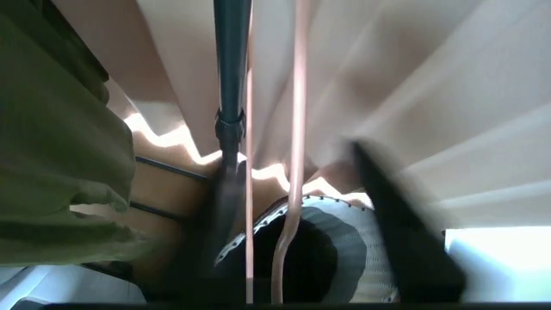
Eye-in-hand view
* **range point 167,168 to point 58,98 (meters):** 0.679
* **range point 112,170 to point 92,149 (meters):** 0.059
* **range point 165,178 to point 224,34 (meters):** 0.966
